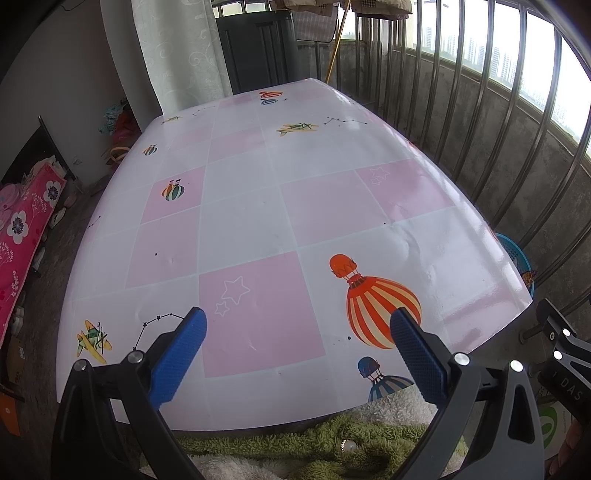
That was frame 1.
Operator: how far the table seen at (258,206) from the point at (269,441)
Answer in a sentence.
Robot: From the table seen at (258,206) to the point at (269,441) it is 9.1 in.
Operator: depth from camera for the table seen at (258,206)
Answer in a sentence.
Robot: Along the camera's viewing axis, the table seen at (258,206) is 9.9 in out.
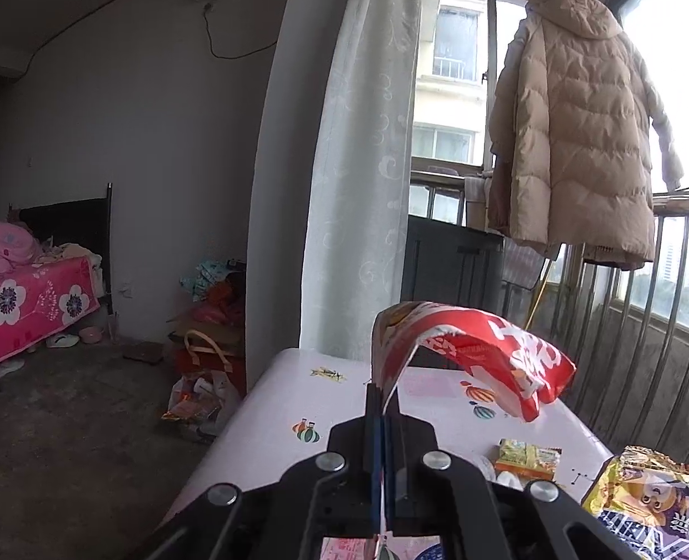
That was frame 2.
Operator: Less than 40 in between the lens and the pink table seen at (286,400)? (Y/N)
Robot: Y
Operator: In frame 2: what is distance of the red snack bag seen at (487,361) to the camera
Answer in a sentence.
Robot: The camera sees the red snack bag seen at (487,361) at a depth of 4.8 in.
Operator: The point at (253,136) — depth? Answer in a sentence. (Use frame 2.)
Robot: Measured from the camera, the point at (253,136) is 60.7 in away.
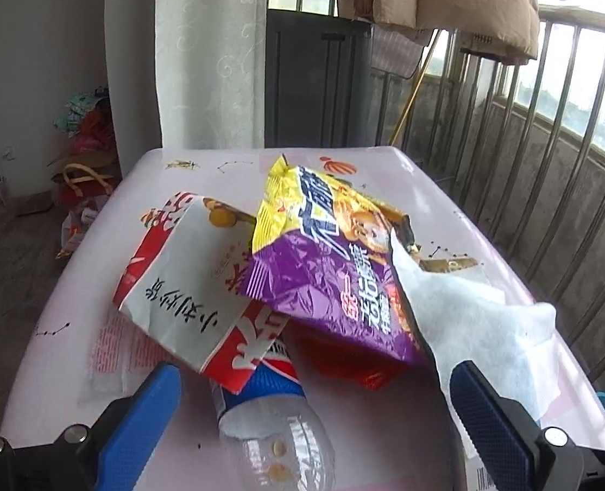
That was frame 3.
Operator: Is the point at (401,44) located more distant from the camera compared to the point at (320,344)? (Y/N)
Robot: Y
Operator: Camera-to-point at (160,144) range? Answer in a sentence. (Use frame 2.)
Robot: The estimated depth of the point at (160,144) from the camera is 63.5 in.
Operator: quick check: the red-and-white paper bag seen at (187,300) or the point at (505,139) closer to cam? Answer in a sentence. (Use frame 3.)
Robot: From the camera's viewpoint, the closer of the red-and-white paper bag seen at (187,300) and the point at (505,139) is the red-and-white paper bag seen at (187,300).
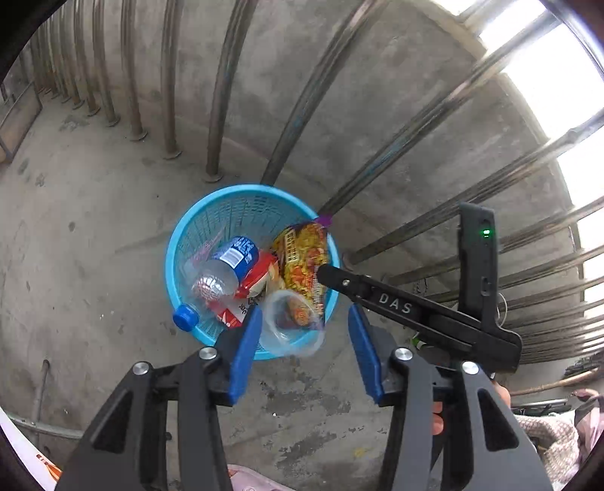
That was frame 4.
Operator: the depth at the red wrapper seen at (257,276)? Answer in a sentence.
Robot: The camera sees the red wrapper seen at (257,276) at a depth of 14.0 in.
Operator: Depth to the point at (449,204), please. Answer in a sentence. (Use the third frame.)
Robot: The point at (449,204) is at a depth of 20.8 in.
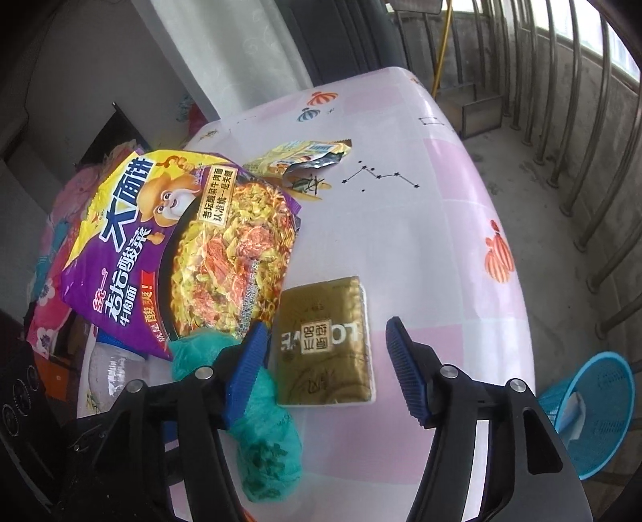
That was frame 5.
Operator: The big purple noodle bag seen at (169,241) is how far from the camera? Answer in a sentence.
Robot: The big purple noodle bag seen at (169,241) appears at a camera distance of 5.9 in.
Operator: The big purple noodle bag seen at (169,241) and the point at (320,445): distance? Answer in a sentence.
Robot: A straight line from the big purple noodle bag seen at (169,241) to the point at (320,445) would be 6.9 in long.
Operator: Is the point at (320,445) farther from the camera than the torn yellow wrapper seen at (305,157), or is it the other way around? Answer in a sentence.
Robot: In this photo, of the point at (320,445) and the torn yellow wrapper seen at (305,157), the more distant one is the torn yellow wrapper seen at (305,157).
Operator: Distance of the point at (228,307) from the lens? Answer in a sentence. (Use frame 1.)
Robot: The image puts the point at (228,307) at a depth of 7.2 in.
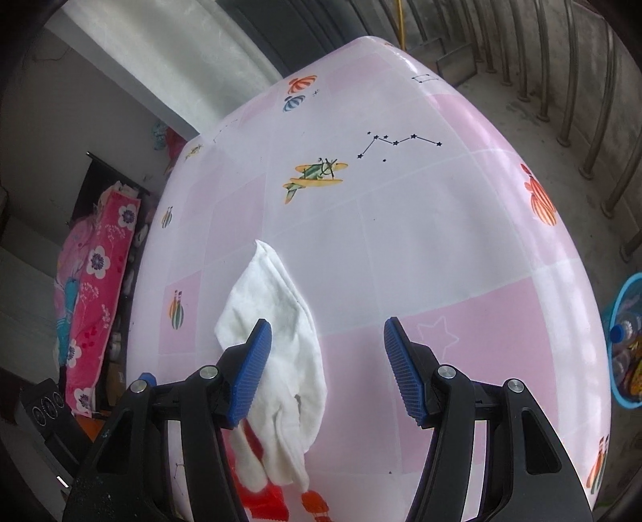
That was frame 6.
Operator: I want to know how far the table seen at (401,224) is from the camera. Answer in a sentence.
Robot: Seen from the camera, the table seen at (401,224) lies at a depth of 5.7 in.
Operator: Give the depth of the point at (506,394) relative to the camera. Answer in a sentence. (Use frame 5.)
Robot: The point at (506,394) lies at roughly 2.3 in from the camera.
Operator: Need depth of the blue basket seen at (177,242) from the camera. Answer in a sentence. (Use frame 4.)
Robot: Looking through the camera, the blue basket seen at (177,242) is about 10.4 in away.
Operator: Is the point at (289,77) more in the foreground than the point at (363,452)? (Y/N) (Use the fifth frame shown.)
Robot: N
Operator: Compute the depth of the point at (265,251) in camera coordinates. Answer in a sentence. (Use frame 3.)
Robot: The camera depth at the point at (265,251) is 7.7 in.
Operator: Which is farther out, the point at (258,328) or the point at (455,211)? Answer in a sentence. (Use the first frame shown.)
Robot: Comparing the point at (258,328) with the point at (455,211), the object at greater depth is the point at (455,211).
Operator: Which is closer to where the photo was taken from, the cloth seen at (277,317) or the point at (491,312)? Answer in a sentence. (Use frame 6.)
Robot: When the cloth seen at (277,317) and the point at (491,312) are compared by distance to the camera, the closer is the point at (491,312).
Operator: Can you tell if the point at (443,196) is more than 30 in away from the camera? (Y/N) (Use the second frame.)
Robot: Y
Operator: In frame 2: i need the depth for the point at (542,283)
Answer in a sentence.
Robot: The camera's distance to the point at (542,283) comes out to 51.6 in.
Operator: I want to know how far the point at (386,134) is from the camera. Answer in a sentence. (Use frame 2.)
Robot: Along the camera's viewing axis, the point at (386,134) is 35.4 in out.
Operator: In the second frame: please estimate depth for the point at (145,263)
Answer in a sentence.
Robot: The camera depth at the point at (145,263) is 68.4 in.
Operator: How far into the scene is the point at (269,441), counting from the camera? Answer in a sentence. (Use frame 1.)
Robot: The point at (269,441) has a depth from the camera of 4.8 in.
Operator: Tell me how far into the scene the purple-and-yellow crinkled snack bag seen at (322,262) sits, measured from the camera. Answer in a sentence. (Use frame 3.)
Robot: Relative to the camera, the purple-and-yellow crinkled snack bag seen at (322,262) sits at a depth of 8.4 in.
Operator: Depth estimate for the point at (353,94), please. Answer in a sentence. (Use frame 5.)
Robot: The camera sees the point at (353,94) at a depth of 14.5 in.
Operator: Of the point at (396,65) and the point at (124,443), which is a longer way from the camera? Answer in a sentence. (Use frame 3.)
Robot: Between the point at (396,65) and the point at (124,443), the more distant from the lens is the point at (396,65).
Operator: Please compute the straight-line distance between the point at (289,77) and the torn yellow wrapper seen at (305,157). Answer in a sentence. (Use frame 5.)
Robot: Going straight from the point at (289,77) to the torn yellow wrapper seen at (305,157) covers 28.1 in.
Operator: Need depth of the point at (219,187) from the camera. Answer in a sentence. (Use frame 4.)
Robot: Looking through the camera, the point at (219,187) is about 20.5 in away.
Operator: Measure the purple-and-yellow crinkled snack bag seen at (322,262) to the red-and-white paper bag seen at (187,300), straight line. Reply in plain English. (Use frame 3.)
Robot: Straight-line distance, the purple-and-yellow crinkled snack bag seen at (322,262) to the red-and-white paper bag seen at (187,300): 4.2 in.
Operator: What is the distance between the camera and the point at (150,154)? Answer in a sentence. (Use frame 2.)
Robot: The point at (150,154) appears at a camera distance of 64.2 in.
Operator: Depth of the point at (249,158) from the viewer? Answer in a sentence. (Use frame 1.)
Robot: The camera depth at the point at (249,158) is 12.5 in.
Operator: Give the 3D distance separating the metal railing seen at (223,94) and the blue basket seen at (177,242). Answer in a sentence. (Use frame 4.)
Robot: The straight-line distance between the metal railing seen at (223,94) and the blue basket seen at (177,242) is 10.0 in.
